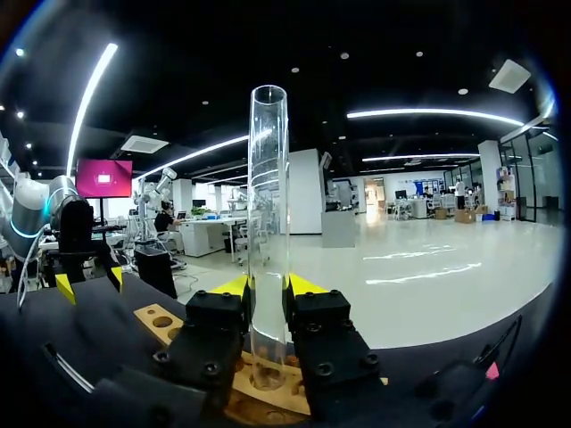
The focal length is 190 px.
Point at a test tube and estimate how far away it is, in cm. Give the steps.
Position in the image: (268, 151)
Edges: (248, 238), (288, 238)
Size in the image = 288 - 248 = 40 px
True size ≈ 2.2 cm
Depth = focal length × true size / size in the image = 190 × 2.2 / 40 = 10.5 cm
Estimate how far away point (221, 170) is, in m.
4.876
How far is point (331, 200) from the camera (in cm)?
507.0
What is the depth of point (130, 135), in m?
2.779
